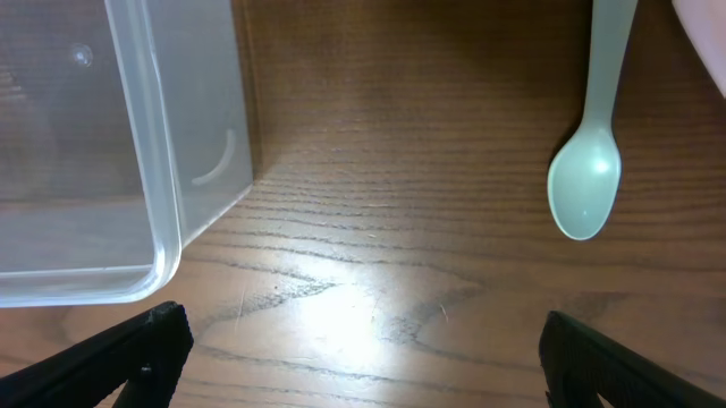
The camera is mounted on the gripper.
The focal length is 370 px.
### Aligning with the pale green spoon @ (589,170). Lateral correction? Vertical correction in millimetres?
Jog 111mm to the right and 11mm up.

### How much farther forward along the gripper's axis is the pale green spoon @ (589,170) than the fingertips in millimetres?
That'd be 97mm.

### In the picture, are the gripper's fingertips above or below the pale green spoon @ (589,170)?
The gripper's fingertips appear below the pale green spoon @ (589,170) in the picture.

